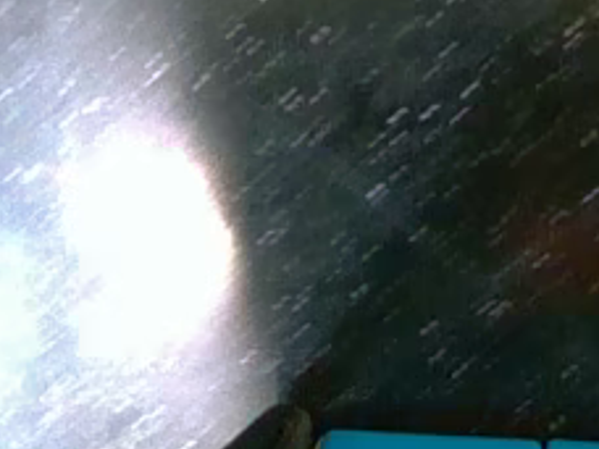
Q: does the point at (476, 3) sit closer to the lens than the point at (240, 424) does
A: Yes.
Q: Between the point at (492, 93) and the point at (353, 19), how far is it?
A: Approximately 1.5 cm.
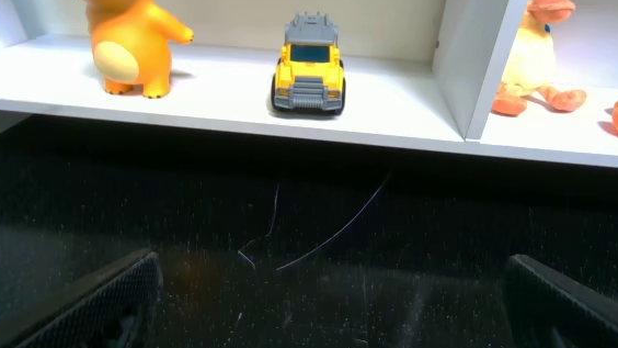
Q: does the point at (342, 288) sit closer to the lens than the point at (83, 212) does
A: Yes.
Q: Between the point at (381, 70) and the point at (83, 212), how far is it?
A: Approximately 34.8 cm.
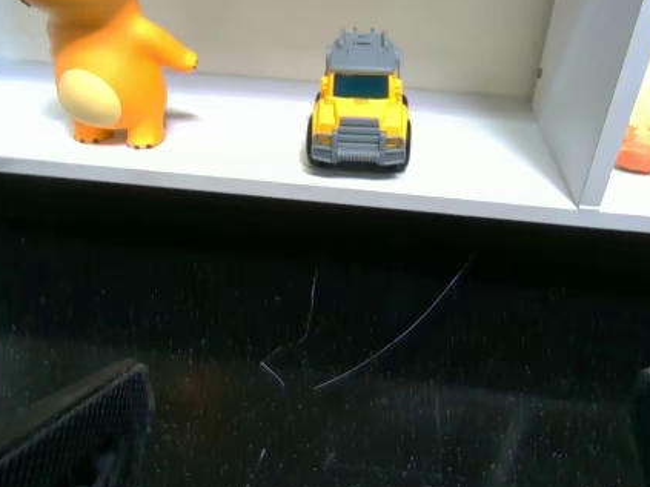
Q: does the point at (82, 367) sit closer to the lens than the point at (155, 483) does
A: No.
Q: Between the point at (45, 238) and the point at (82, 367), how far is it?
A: Approximately 16.1 cm.
